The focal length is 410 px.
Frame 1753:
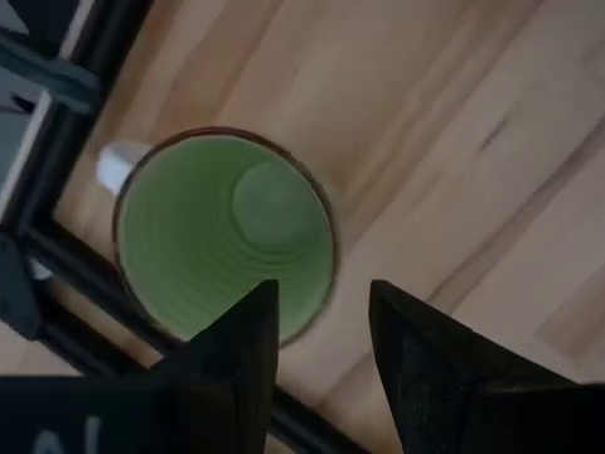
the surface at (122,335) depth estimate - 28.8 centimeters
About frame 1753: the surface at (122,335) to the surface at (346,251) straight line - 17.3 centimeters
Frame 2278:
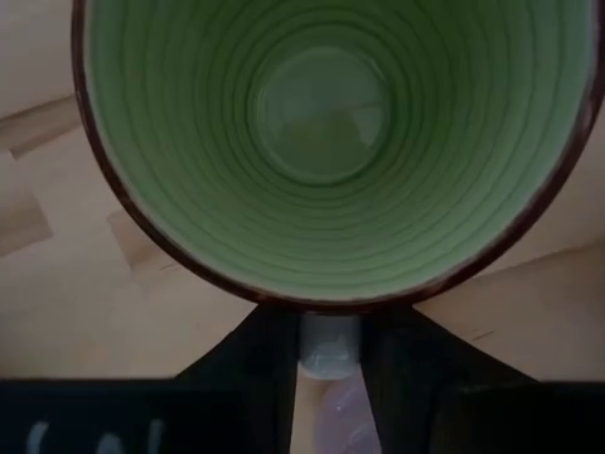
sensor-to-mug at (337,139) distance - 13.6 centimeters
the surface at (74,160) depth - 19.3 centimeters
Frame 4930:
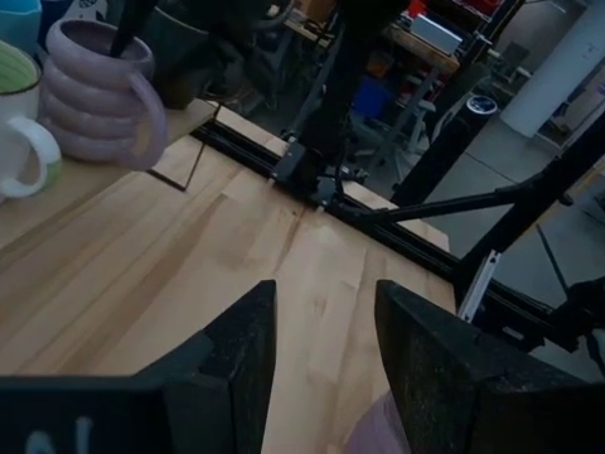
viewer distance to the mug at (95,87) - 32.3 centimeters
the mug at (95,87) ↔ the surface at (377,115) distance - 291.1 centimeters
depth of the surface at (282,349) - 51.2 centimeters
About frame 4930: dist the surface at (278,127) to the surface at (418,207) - 238.9 centimeters
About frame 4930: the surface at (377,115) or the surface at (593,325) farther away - the surface at (377,115)
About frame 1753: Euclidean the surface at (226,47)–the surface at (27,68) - 11.0 centimeters
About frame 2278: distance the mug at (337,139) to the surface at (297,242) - 5.5 centimeters
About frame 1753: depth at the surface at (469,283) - 24.0 centimeters
